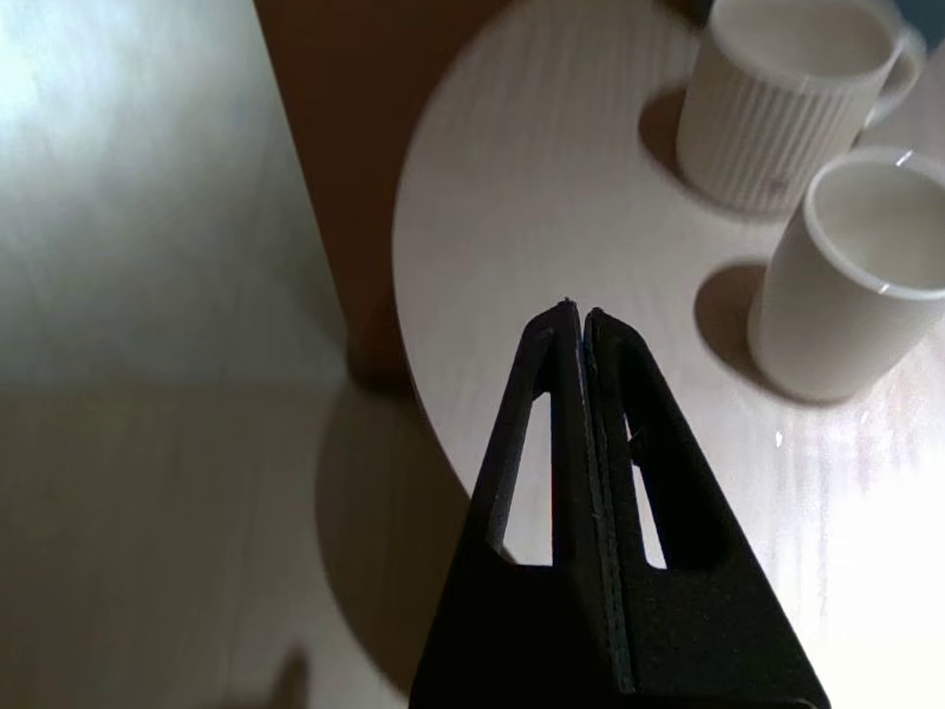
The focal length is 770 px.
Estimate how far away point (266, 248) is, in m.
1.305
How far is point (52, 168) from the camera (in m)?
1.354
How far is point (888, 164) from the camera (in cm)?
32.3
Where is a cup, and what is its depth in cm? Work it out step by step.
Position in the image: (866, 278)
Edges: (795, 212), (922, 337)
Span in the image = √((922 − 795)² + (337 − 212)²) = 178 px
True span ≈ 7.4 cm
Depth = focal length × true span ÷ span in the image = 770 × 7.4 ÷ 178 = 32.0 cm
